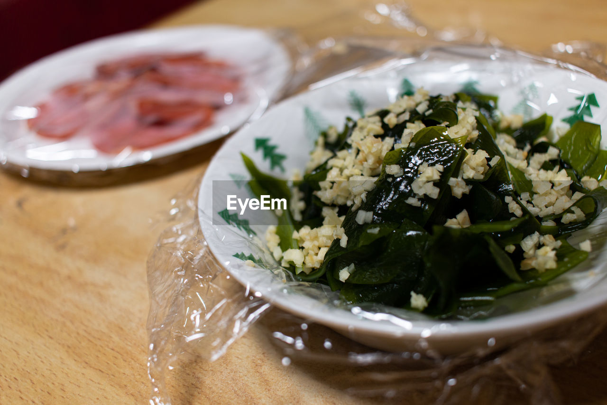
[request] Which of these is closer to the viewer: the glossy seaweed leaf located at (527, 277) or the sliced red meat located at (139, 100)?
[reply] The glossy seaweed leaf.
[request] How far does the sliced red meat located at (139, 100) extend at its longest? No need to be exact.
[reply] 16 cm.
